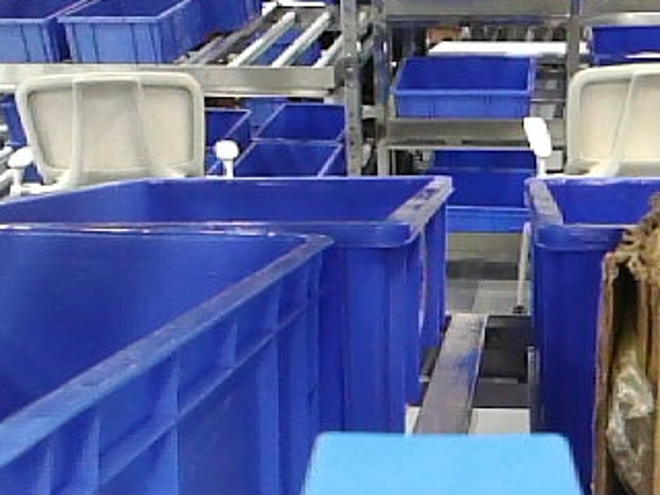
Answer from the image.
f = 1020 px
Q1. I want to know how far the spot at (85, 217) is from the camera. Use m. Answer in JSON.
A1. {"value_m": 0.976}

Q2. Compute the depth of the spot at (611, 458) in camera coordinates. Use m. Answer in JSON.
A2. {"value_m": 0.322}

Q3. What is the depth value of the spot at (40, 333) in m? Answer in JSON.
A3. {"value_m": 0.654}

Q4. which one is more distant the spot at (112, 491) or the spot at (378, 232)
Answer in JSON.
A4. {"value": "spot at (378, 232)"}

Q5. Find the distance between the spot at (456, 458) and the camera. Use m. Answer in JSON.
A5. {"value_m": 0.107}

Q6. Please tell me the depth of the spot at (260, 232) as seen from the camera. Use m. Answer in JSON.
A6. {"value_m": 0.619}

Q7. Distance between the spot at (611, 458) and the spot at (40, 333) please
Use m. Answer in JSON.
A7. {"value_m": 0.427}

